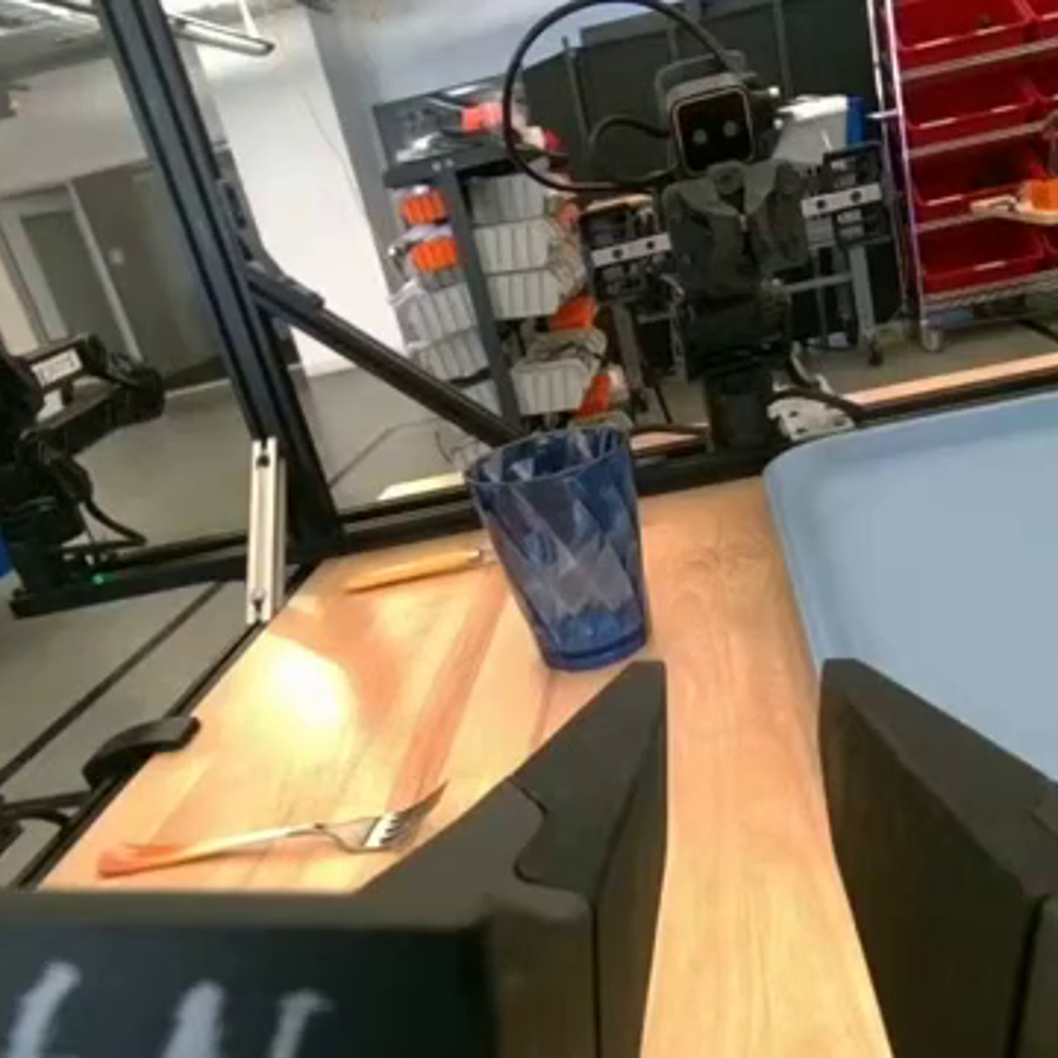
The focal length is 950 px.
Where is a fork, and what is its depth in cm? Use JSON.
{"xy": [380, 833], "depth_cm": 39.9}
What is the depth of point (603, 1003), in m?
0.064
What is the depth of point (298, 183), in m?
4.607
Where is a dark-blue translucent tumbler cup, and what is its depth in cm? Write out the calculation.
Location: (556, 486)
Endpoints: (506, 571), (640, 527)
Size in the image = √((640 - 506)² + (571 - 527)²) = 141 px
Physical size ≈ 7.2 cm
Distance = focal length · physical size / size in the image = 950 · 7.2 / 141 = 48.5 cm
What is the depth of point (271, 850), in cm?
40.5
